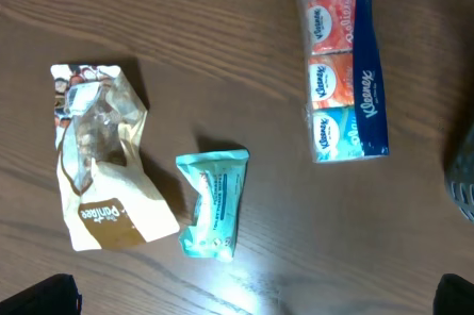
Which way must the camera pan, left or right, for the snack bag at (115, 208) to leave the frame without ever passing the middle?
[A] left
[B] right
[B]

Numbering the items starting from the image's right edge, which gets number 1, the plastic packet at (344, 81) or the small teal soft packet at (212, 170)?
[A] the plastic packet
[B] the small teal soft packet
[A]

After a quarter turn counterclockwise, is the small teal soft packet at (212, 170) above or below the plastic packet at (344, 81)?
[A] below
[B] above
[A]

